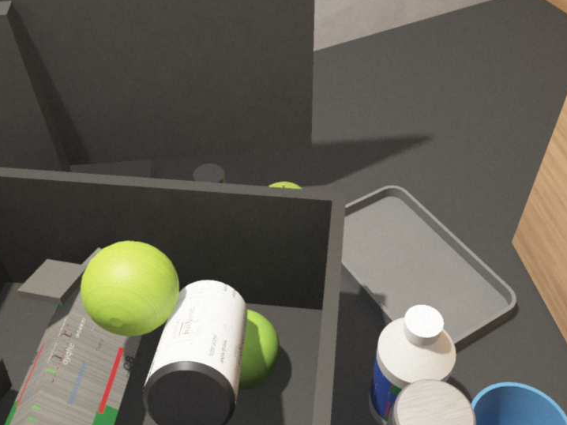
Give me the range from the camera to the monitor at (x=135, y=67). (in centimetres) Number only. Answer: 65.0
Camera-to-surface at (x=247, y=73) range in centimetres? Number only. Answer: 66.7
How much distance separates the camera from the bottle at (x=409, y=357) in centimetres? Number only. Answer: 51.4
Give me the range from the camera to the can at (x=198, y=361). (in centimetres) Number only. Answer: 44.1
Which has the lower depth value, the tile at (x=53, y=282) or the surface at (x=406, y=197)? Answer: tile at (x=53, y=282)
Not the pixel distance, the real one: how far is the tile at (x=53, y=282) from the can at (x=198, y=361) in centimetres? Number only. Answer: 20.5
